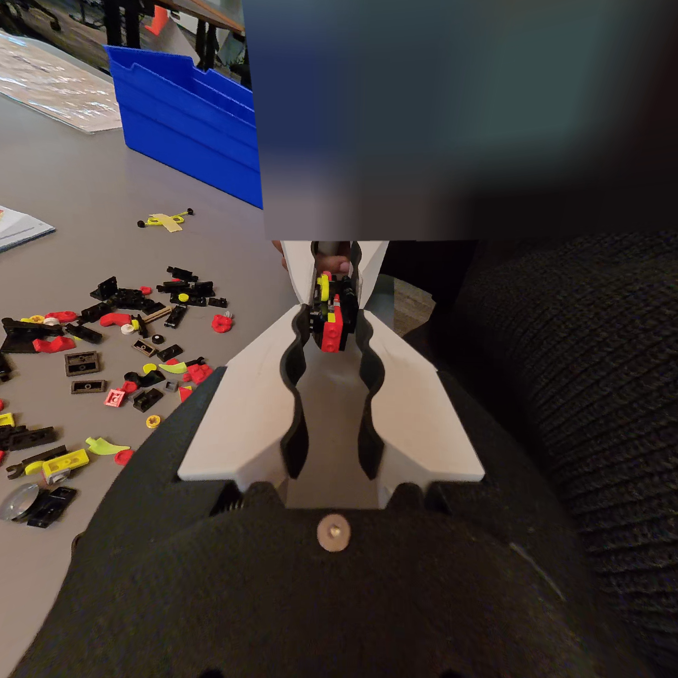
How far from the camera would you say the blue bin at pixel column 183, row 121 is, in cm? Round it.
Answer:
37cm
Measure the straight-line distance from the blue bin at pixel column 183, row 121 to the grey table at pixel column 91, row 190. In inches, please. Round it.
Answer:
6in
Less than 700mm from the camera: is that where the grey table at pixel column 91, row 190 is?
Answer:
yes
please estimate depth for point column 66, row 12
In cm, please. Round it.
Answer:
309cm
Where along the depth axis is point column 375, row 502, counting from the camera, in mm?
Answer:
209mm
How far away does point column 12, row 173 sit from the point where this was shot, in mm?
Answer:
277mm
